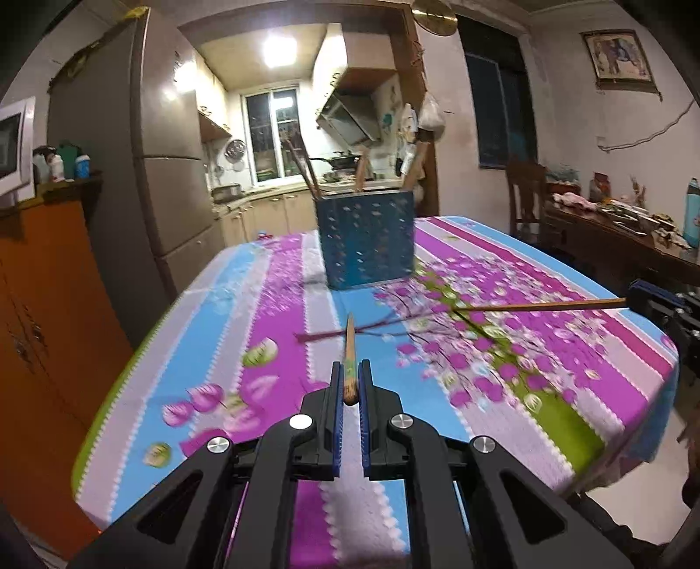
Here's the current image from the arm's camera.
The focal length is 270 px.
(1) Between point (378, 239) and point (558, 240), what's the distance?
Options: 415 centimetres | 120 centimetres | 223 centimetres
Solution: 120 centimetres
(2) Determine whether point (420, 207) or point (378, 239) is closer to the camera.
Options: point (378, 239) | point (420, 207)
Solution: point (378, 239)
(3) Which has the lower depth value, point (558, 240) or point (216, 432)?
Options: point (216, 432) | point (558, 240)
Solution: point (216, 432)
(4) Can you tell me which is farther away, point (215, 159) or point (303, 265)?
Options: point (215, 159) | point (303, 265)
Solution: point (215, 159)
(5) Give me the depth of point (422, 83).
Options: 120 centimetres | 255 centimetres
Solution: 120 centimetres
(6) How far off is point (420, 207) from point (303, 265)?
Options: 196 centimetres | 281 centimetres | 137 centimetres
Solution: 137 centimetres
